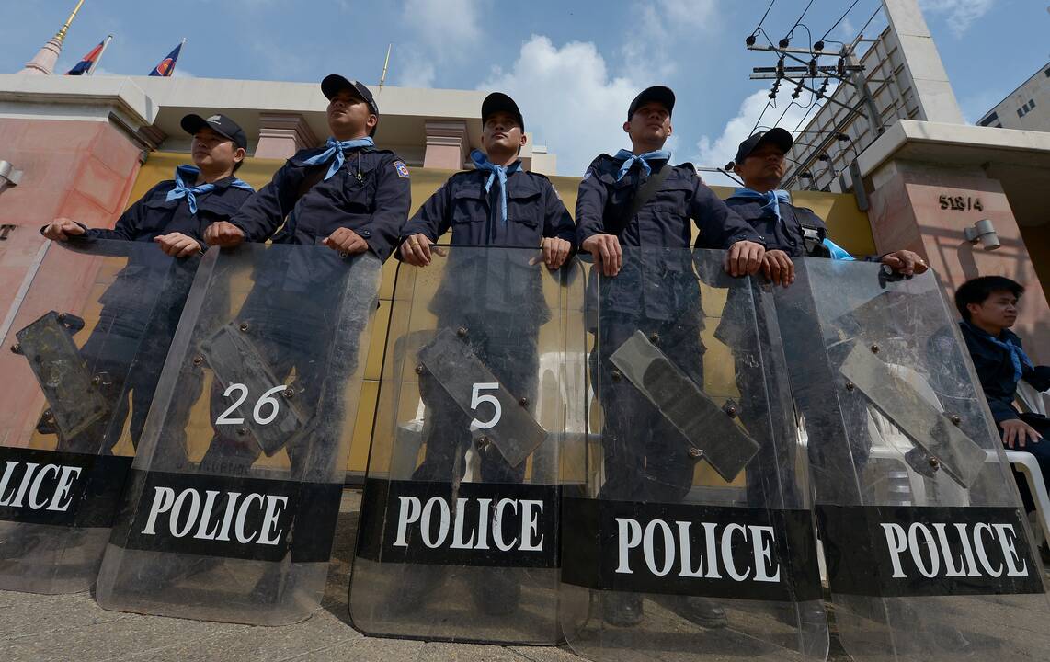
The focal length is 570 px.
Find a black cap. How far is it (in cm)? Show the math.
Pixel: (216, 126)
Edges: (183, 118), (246, 137)
Span in the image = sqrt((246 - 183)^2 + (137 - 118)^2) = 66 px
Real span ≈ 24.3 cm
Depth = focal length * real span / span in the image = 570 * 24.3 / 66 = 209.9 cm
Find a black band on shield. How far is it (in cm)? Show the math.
Pixel: (690, 551)
Edges: (564, 541), (816, 559)
Span in the image = sqrt((816 - 564)^2 + (559 - 541)^2) = 253 px
Real span ≈ 52.7 cm
Depth = focal length * real span / span in the image = 570 * 52.7 / 253 = 118.7 cm
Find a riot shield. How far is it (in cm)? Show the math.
Pixel: (473, 449)
Edges: (444, 638), (501, 250)
Span in the image = sqrt((501 - 444)^2 + (638 - 250)^2) = 392 px
Real span ≈ 89.7 cm
Depth = focal length * real span / span in the image = 570 * 89.7 / 392 = 130.4 cm
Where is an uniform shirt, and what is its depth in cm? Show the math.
Pixel: (655, 236)
Edges: (601, 154), (699, 313)
Span in the image = sqrt((699 - 601)^2 + (313 - 154)^2) = 187 px
Real span ≈ 56.8 cm
Depth = focal length * real span / span in the image = 570 * 56.8 / 187 = 173.1 cm
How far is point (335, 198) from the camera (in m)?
1.801
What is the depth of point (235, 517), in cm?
125.4
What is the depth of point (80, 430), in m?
1.466
